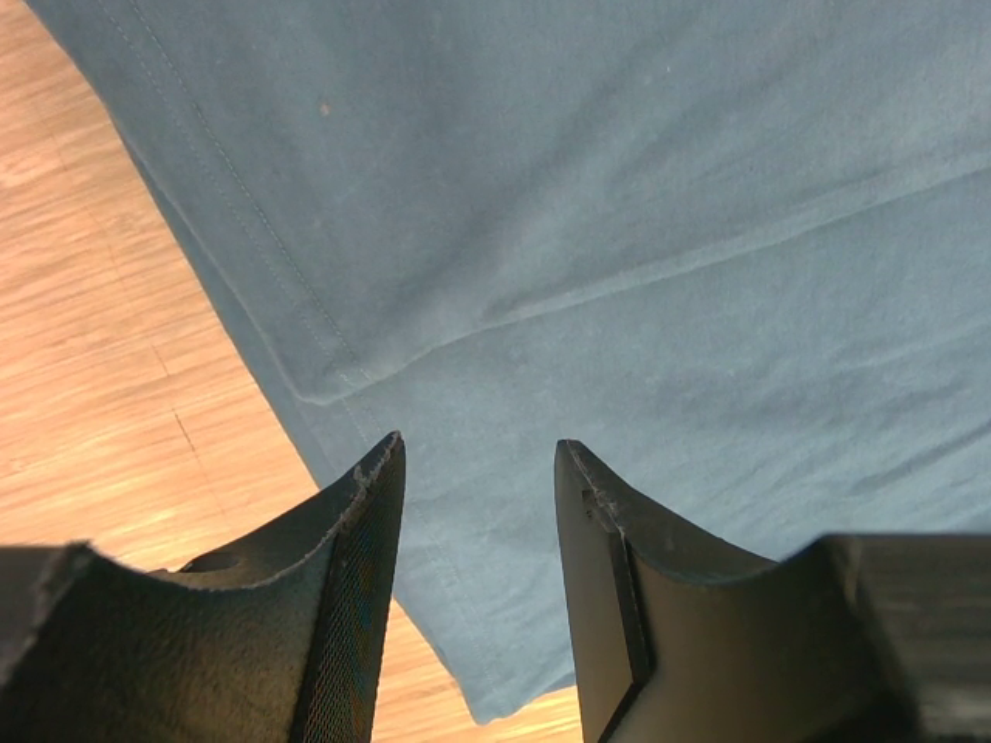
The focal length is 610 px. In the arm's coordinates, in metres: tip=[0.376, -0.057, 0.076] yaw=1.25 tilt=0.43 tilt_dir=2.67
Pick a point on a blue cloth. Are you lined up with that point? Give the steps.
Blue cloth: pixel (675, 236)
Spot straight below the gripper: (472, 346)
Gap right in the picture ≈ 0.065 m
Gap up in the picture ≈ 0.036 m
Picture right, in the arm's axes = (cos(yaw), sin(yaw)) = (cos(1.25), sin(1.25)) = (0.315, 0.949)
Picture up, in the arm's axes = (-sin(yaw), cos(yaw)) = (-0.949, 0.315)
Move = gap right × picture right + gap up × picture up = 0.065 × (0.315, 0.949) + 0.036 × (-0.949, 0.315) = (-0.014, 0.073) m
New position = tip + move = (0.376, -0.057) + (-0.014, 0.073) = (0.362, 0.016) m
Length of the move = √((-0.014)² + 0.073²) = 0.074 m
Lined up (within 0.02 m)? 0.074 ≥ 0.02, so no
